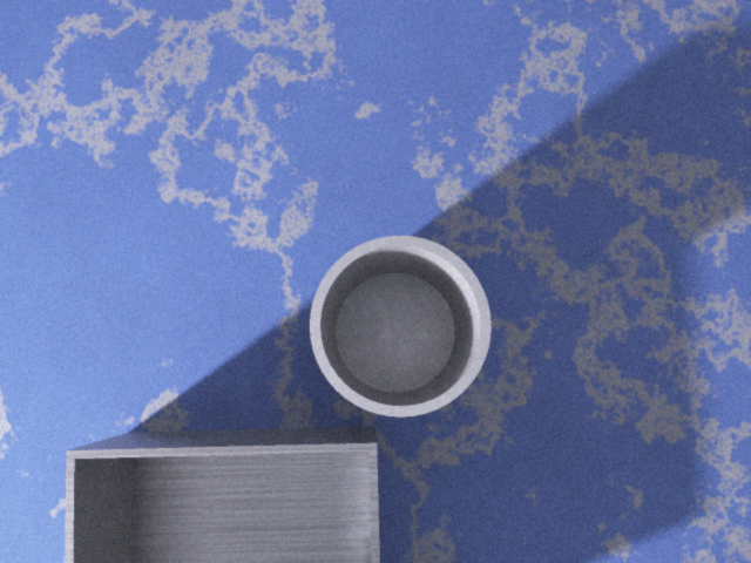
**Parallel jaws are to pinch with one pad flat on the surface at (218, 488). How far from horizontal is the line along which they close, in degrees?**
90 degrees.

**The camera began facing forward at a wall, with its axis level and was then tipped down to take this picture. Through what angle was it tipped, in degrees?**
84 degrees.

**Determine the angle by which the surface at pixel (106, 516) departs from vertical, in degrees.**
0 degrees.

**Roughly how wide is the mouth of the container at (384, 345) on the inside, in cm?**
6.8 cm.

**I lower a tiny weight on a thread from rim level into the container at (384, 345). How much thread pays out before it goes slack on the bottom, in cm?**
8.8 cm.

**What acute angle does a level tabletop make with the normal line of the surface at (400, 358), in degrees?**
90 degrees.

